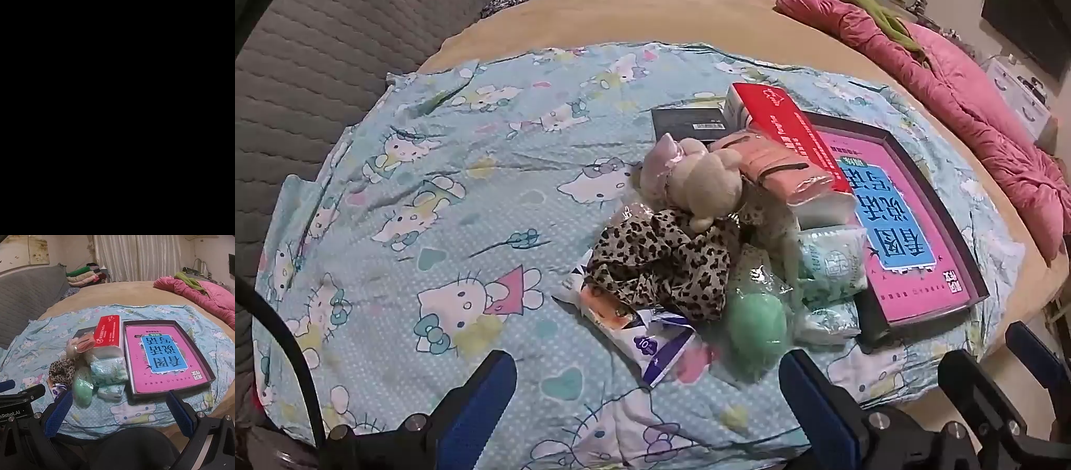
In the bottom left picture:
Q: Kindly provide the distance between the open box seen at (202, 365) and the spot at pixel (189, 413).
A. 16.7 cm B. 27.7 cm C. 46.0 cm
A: B
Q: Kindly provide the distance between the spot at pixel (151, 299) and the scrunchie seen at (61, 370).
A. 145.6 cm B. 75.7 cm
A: B
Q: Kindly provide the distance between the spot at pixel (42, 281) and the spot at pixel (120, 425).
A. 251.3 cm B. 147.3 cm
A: B
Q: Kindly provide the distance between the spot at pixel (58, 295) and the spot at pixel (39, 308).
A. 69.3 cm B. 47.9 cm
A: B
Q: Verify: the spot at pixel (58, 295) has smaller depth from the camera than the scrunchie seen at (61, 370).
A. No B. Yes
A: A
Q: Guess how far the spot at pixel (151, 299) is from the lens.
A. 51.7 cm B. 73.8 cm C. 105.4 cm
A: B
